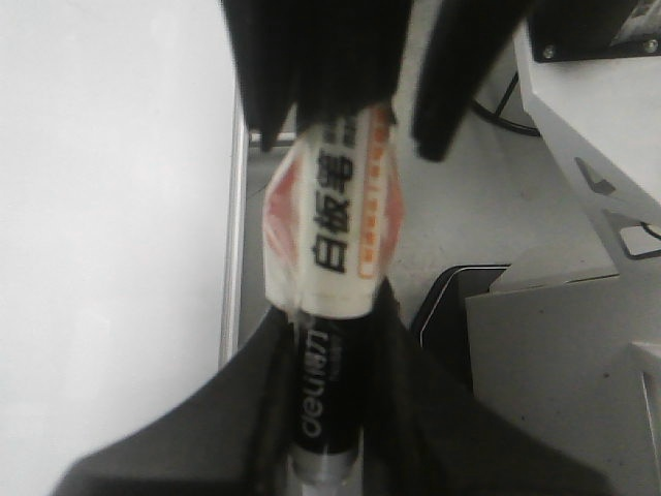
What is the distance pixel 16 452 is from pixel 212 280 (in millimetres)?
168

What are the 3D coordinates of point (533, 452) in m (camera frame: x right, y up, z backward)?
(0.026, -0.029, -0.066)

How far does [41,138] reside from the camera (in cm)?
30.9

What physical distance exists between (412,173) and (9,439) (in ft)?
3.444

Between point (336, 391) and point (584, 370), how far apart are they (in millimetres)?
558

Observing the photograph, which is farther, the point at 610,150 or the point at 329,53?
the point at 610,150

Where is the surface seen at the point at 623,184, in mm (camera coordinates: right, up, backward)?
(228, 32, -399)

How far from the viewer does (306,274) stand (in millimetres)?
97

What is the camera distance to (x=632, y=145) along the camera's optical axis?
0.387 m

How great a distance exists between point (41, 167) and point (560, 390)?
58.2 centimetres

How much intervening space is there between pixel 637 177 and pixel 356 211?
1.219 feet

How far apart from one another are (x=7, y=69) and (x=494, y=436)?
1.096 feet

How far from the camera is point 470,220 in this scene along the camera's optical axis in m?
1.168

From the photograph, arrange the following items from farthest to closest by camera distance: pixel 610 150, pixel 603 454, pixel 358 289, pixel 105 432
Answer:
1. pixel 603 454
2. pixel 610 150
3. pixel 105 432
4. pixel 358 289

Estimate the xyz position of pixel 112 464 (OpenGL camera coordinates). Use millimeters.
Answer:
(-25, -27, -57)

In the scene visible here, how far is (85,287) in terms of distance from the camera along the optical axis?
315 mm

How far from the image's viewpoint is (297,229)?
0.321 ft

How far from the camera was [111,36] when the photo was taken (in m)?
0.363

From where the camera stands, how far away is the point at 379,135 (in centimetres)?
8.8

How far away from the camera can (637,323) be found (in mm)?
499

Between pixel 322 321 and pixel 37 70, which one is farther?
pixel 37 70

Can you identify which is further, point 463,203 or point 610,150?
point 463,203

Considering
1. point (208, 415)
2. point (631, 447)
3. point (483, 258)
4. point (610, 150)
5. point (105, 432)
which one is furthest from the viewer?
point (483, 258)
